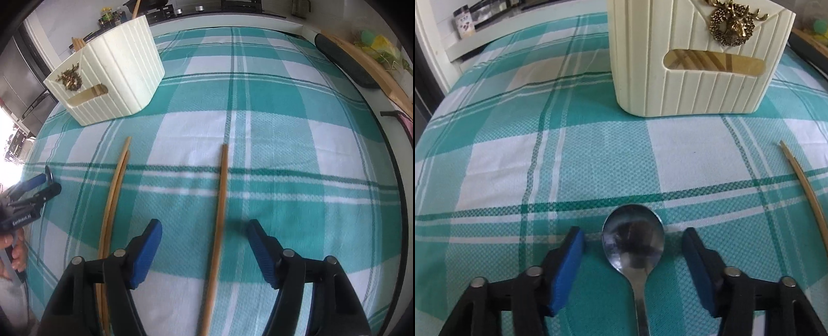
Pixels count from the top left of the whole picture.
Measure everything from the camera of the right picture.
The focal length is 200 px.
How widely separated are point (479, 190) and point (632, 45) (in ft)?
0.54

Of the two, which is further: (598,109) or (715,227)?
(598,109)

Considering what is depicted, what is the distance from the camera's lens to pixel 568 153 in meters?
0.16

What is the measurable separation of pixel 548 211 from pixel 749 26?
19.8 centimetres

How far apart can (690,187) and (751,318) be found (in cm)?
10.2

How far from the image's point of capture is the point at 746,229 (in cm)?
11.5

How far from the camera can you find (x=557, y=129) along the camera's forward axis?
17.5cm

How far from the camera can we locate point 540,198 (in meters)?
0.14

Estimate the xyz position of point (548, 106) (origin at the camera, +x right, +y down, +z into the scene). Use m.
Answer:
(-0.076, -0.064, 0.196)

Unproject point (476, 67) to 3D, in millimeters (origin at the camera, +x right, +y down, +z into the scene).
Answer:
(-316, -222, 318)

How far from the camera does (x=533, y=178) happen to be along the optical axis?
0.15m

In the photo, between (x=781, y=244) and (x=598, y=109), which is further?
(x=598, y=109)

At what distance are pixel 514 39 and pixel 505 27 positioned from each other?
0.253ft

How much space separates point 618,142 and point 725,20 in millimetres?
127

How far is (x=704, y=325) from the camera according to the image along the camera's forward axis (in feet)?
0.28

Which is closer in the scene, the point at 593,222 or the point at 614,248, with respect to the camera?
the point at 614,248

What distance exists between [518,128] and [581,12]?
1.413 ft

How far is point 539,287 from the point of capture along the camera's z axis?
64 millimetres

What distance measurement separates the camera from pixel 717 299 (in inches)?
2.29

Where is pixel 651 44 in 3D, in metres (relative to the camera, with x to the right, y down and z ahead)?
(0.020, -0.085, 0.120)

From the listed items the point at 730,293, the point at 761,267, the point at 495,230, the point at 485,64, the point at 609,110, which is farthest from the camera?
the point at 485,64

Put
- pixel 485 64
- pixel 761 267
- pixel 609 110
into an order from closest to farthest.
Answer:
pixel 761 267 → pixel 609 110 → pixel 485 64

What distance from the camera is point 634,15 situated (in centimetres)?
10.5
